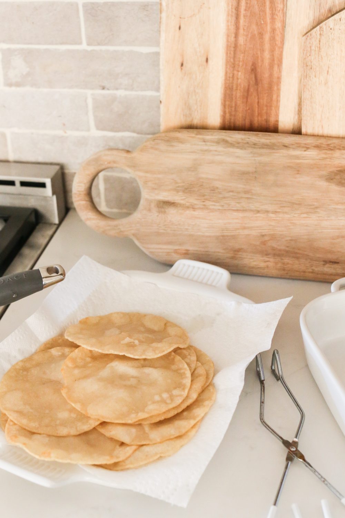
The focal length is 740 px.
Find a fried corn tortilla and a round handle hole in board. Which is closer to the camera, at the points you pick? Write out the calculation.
Fried corn tortilla: at (69, 446), depth ≈ 75.9 cm
Round handle hole in board: at (116, 192), depth ≈ 113.9 cm
Compare the depths: 75.9 < 113.9
Closer: fried corn tortilla
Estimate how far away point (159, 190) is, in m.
0.994
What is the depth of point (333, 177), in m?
0.948
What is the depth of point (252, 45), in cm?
95.1
